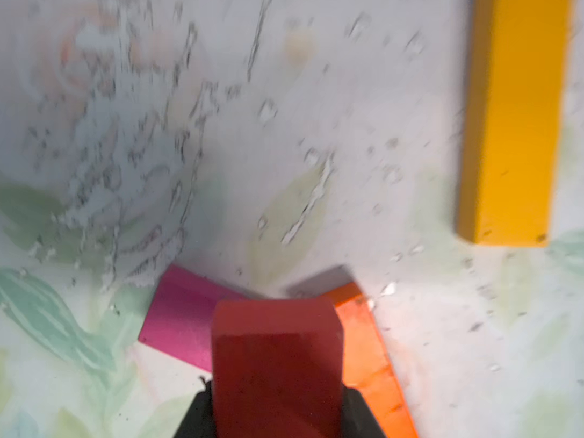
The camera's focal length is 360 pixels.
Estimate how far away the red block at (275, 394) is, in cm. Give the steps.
Actual span ≈ 2.7 cm
Endpoints: (213, 394), (341, 394)
Span in pixels = 341 - 213 = 128 px
Depth = focal length * actual span / span in pixels = 360 * 2.7 / 128 = 7.6 cm
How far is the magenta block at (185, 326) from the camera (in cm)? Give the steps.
Actual span ≈ 3.4 cm
Endpoints: (172, 356), (206, 279)
Span in pixels = sqrt((206 - 172)^2 + (356 - 279)^2) = 84 px
Depth = focal length * actual span / span in pixels = 360 * 3.4 / 84 = 14.6 cm
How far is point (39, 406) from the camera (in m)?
0.16
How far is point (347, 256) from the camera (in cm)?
15.3
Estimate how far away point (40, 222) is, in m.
0.15
